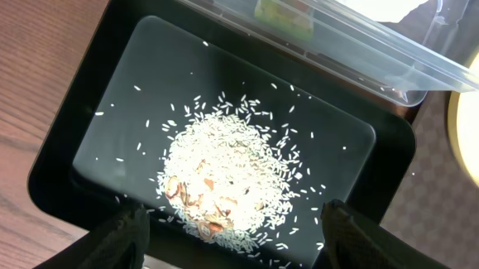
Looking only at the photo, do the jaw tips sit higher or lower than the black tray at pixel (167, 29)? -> lower
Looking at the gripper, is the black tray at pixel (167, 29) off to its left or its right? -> left
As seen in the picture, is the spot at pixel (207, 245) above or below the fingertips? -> below
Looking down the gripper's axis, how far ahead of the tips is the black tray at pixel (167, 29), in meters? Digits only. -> 0.175
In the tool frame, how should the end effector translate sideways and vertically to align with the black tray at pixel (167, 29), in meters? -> left: 0.057, then up: 0.040
